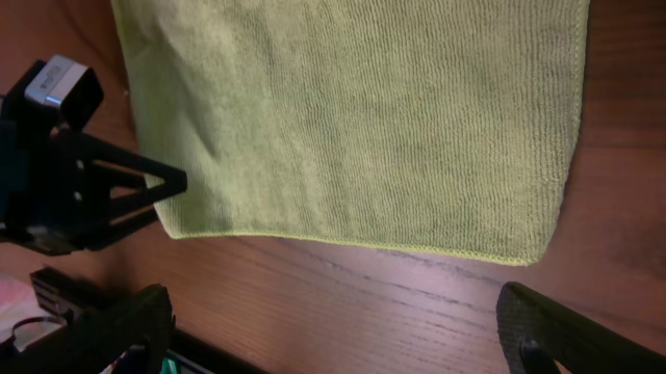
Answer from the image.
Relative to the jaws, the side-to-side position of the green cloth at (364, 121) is 2 centimeters right.
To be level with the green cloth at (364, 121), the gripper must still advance 12 centimeters.
